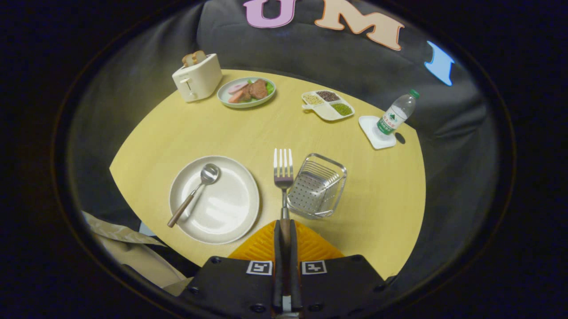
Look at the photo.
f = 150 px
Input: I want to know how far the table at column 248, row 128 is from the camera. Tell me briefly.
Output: The depth is 16 in.
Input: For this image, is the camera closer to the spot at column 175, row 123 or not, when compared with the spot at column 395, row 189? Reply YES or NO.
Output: NO
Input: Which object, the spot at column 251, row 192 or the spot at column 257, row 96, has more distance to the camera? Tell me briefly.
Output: My answer is the spot at column 257, row 96.
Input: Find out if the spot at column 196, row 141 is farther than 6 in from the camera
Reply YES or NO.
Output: YES
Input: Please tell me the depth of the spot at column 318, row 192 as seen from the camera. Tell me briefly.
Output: 12 in from the camera.
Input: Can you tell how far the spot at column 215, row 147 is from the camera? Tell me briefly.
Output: 14 in, roughly.
